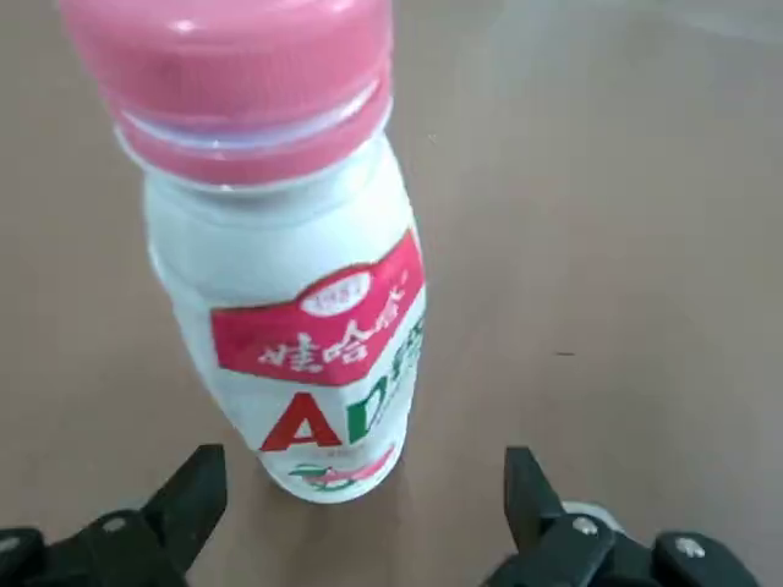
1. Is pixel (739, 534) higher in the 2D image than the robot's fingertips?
No.
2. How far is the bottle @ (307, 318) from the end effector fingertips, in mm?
It's 87 mm.
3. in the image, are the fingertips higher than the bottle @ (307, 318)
No.
